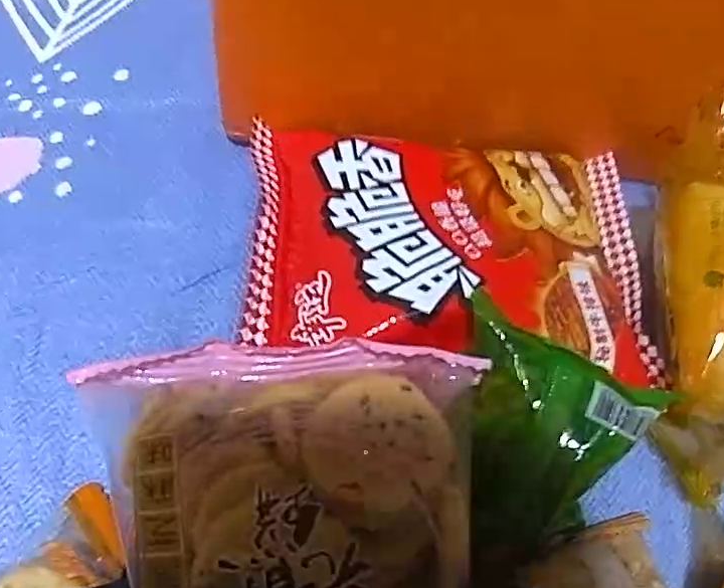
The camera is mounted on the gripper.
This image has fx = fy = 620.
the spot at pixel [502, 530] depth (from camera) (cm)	12.8
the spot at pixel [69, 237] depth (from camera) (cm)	17.7
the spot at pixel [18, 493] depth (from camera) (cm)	13.8
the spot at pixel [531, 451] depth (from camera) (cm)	12.7
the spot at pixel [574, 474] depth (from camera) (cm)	12.9
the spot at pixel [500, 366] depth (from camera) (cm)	12.9
